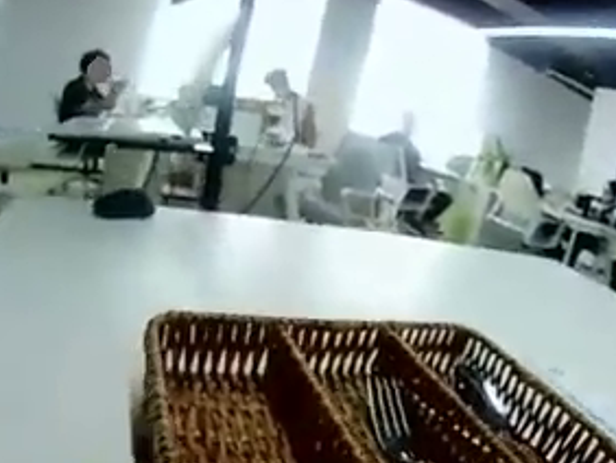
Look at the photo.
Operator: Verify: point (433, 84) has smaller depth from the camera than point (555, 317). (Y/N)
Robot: N
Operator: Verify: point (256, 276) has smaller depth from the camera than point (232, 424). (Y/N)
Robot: N
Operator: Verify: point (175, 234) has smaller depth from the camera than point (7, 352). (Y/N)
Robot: N
